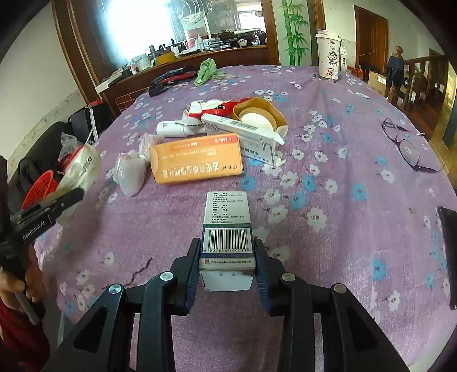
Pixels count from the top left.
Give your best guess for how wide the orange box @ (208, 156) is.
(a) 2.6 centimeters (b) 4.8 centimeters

b

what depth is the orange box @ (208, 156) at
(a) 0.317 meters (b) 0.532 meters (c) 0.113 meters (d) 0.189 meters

d

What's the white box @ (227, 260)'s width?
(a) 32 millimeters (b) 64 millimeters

a

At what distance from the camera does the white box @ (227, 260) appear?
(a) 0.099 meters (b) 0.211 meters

a

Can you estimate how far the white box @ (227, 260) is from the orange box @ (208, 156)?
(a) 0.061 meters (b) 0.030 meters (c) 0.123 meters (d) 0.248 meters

c

